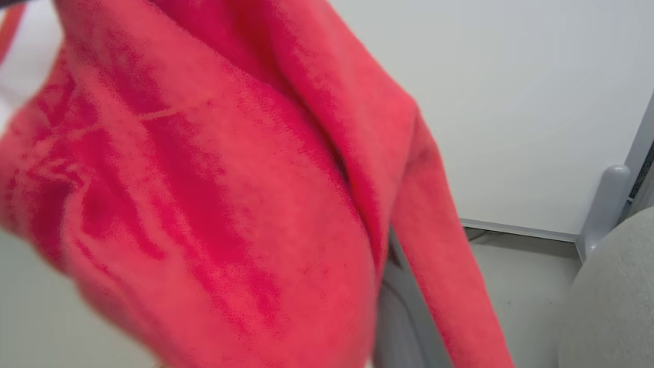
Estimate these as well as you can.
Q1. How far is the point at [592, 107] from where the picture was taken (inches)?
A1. The point at [592, 107] sits about 22.2 in away.

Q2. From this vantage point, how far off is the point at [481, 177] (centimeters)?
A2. It's 69.9 cm away.

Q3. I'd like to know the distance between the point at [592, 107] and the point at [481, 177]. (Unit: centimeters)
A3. Somewhere around 21.5 cm.

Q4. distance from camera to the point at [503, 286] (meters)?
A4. 0.709 m.

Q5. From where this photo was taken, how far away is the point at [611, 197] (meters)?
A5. Roughly 0.630 m from the viewpoint.

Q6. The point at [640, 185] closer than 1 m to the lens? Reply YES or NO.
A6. YES.

